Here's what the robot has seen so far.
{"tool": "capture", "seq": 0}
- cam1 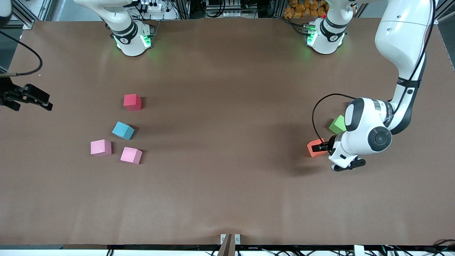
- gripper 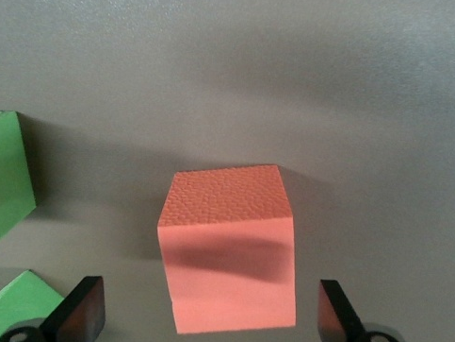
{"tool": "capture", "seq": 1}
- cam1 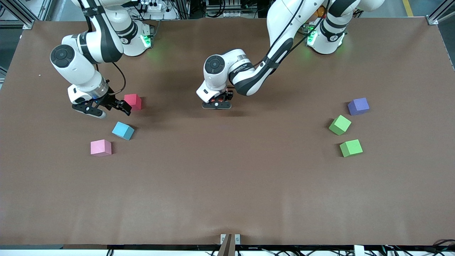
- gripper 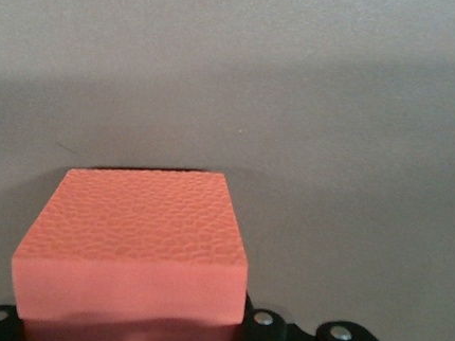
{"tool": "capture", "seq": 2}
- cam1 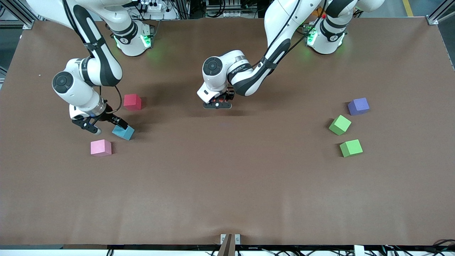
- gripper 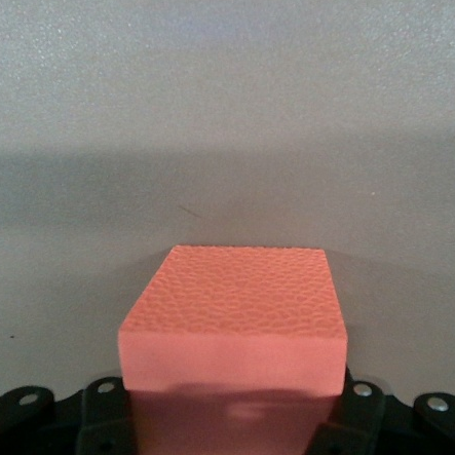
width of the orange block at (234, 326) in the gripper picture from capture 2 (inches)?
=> About 2 in across.
